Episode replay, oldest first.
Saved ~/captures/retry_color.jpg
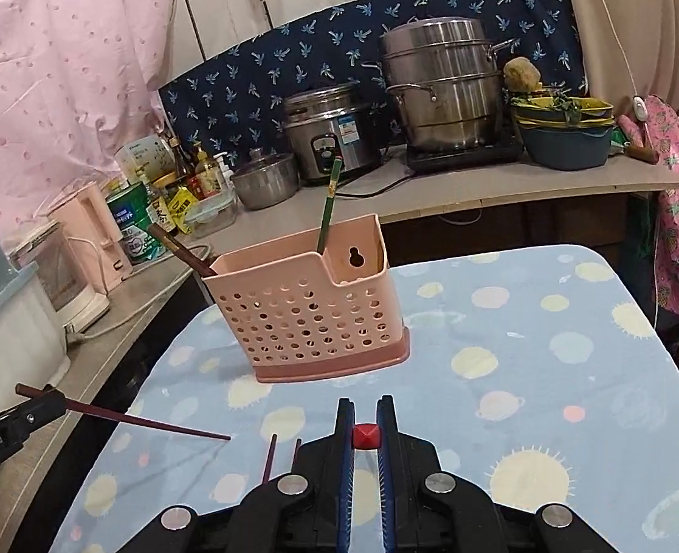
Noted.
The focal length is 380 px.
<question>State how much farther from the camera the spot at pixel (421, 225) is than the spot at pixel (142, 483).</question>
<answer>44.2 cm.</answer>
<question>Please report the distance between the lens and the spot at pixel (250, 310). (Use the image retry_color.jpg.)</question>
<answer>The spot at pixel (250, 310) sits about 37.9 cm away.</answer>
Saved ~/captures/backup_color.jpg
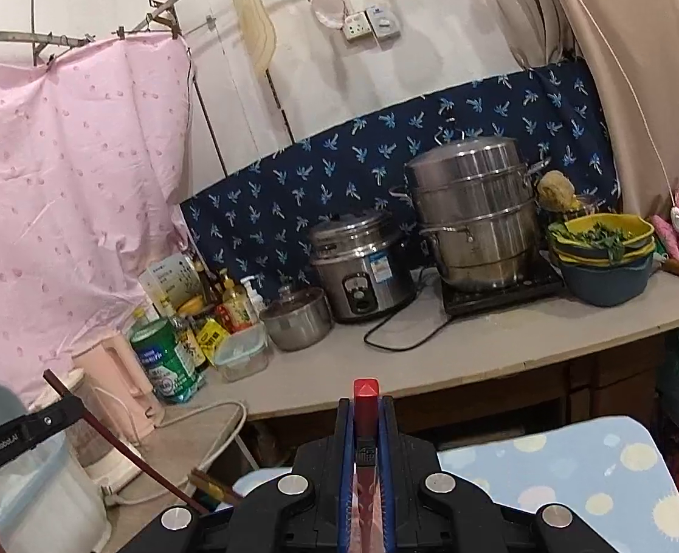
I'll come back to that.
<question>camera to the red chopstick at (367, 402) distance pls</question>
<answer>It's 10.9 cm away.</answer>
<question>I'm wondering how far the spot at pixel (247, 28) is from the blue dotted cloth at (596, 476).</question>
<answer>I'd say 131.8 cm.</answer>
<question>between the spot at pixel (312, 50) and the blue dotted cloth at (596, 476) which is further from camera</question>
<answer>The spot at pixel (312, 50), by depth.</answer>
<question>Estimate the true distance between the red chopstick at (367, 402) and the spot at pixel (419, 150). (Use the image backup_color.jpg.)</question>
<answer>Estimated: 106.2 cm.</answer>
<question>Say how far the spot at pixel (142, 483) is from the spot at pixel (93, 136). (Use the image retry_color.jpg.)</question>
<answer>Close to 104.6 cm.</answer>
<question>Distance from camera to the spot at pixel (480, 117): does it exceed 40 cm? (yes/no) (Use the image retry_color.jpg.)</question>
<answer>yes</answer>
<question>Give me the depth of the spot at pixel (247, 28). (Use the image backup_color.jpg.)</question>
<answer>It's about 94.5 cm away.</answer>
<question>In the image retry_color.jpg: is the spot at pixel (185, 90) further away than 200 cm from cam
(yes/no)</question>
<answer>no</answer>
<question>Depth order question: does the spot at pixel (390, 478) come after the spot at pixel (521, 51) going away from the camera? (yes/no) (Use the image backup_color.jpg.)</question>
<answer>no</answer>
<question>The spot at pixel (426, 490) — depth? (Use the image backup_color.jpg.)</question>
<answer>7.0 cm from the camera.</answer>
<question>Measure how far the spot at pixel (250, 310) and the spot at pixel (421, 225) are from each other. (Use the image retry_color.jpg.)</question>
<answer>The distance is about 49.3 cm.</answer>
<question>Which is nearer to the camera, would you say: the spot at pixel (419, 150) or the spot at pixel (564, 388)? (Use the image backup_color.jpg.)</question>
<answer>The closer one is the spot at pixel (564, 388).</answer>
